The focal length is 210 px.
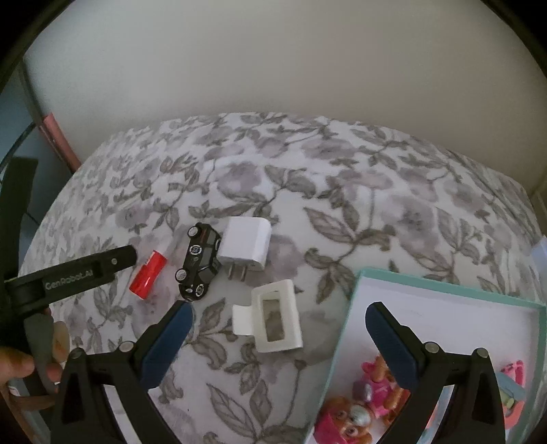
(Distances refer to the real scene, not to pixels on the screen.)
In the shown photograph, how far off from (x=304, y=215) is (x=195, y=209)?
13.1 centimetres

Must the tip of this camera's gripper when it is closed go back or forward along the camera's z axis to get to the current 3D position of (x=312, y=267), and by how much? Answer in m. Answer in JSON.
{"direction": "forward", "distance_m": 0.056}

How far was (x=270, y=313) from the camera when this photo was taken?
0.166m

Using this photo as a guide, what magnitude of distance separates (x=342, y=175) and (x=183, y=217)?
0.199 meters

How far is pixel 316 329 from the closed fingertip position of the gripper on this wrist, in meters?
0.054

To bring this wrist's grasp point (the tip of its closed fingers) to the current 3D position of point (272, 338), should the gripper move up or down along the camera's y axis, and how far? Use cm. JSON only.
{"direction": "down", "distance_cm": 4.3}

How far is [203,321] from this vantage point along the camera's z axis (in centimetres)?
17.1

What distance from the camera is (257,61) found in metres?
0.292

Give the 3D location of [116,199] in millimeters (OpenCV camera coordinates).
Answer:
(-286, -73, 290)

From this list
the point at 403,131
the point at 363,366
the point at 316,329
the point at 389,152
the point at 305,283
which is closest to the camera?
the point at 363,366

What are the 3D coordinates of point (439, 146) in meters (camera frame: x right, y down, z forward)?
(0.284, -0.165, 0.258)

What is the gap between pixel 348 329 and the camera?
15.0cm

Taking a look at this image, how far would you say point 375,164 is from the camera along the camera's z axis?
243mm

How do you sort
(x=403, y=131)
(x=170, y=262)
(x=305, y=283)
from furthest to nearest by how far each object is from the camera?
(x=403, y=131)
(x=170, y=262)
(x=305, y=283)

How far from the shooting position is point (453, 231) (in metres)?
0.173

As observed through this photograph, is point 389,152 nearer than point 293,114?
Yes

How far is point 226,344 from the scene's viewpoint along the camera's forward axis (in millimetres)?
158

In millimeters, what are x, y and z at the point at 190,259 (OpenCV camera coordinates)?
(-74, 16, 170)

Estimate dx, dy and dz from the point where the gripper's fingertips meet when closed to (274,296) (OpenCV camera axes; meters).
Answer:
(-0.003, 0.004, 0.020)

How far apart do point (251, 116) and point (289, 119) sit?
0.079 metres

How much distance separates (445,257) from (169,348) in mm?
243

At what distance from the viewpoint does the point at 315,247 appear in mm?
195

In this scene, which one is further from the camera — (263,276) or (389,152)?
(389,152)

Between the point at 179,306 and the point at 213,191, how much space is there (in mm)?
184

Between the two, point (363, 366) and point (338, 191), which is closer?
point (363, 366)

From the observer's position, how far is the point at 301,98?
1.102 ft

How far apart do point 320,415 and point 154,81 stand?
69.6 cm
